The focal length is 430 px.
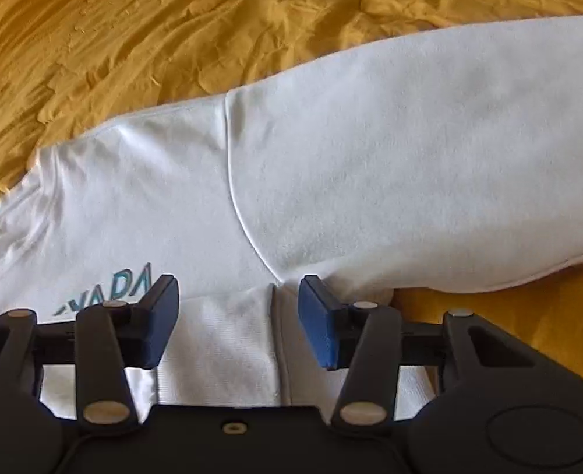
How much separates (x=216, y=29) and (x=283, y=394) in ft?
1.035

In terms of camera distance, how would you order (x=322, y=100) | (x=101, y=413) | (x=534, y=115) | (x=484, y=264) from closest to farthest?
(x=101, y=413) → (x=484, y=264) → (x=534, y=115) → (x=322, y=100)

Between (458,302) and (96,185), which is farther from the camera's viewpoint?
(96,185)

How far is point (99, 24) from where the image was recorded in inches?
27.49

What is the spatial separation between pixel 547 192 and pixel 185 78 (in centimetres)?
28.1

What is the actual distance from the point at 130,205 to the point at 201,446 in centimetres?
23.0

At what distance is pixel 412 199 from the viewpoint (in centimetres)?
17.6

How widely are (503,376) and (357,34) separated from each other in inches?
9.71

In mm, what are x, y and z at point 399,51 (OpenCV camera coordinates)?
(64, -103, 224)

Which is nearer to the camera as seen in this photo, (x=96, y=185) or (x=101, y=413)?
(x=101, y=413)

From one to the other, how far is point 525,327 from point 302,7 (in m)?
0.295

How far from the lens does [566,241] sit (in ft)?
0.404

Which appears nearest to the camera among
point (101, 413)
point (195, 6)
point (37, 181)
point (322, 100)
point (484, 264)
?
point (101, 413)

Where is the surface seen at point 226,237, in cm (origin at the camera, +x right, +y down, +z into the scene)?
(-3.2, 0.0, 21.0)

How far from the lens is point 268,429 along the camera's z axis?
0.058m

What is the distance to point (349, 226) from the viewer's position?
18.2cm

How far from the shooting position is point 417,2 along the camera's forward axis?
0.264m

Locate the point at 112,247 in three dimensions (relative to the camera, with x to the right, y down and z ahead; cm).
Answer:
(-10.7, 0.8, 24.4)

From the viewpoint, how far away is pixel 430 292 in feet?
0.486

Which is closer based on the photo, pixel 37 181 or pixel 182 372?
pixel 182 372

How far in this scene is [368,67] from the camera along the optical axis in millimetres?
229

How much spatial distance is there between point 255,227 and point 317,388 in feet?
0.284

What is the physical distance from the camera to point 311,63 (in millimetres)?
257
